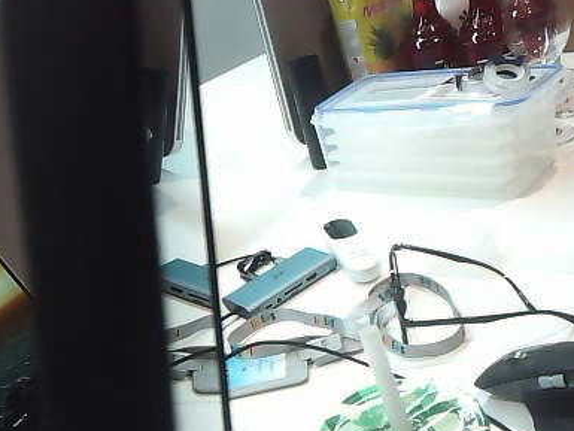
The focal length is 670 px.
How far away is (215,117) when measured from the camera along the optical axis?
1459 millimetres

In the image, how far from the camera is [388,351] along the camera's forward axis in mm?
574

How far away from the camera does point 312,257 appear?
28.87 inches

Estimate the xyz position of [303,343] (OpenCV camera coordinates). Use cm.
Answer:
(1.5, 11.5, 59.9)

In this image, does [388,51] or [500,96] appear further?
[388,51]

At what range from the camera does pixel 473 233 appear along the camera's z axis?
0.695 metres

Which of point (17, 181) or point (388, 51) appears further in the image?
point (388, 51)

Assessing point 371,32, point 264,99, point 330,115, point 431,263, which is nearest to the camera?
point 431,263

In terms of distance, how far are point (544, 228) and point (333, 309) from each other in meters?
0.230

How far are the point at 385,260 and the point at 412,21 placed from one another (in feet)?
1.592

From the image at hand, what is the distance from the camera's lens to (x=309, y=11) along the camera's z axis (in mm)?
1016

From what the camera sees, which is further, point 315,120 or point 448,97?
point 315,120

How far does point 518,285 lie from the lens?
61.4 centimetres

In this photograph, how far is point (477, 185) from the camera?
784 mm

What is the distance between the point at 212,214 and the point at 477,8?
1.465ft

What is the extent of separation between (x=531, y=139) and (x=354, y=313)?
1.019ft

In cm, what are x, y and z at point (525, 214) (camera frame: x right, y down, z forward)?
(25.3, -0.1, 73.1)

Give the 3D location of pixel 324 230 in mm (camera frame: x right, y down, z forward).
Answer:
(42, 17, 768)

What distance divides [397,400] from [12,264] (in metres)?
0.509

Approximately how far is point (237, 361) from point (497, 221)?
1.053 ft

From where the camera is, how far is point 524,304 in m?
0.586

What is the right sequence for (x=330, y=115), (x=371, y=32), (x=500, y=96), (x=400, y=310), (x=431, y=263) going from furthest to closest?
(x=371, y=32) → (x=330, y=115) → (x=500, y=96) → (x=431, y=263) → (x=400, y=310)

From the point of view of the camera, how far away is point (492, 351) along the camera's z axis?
0.540 m
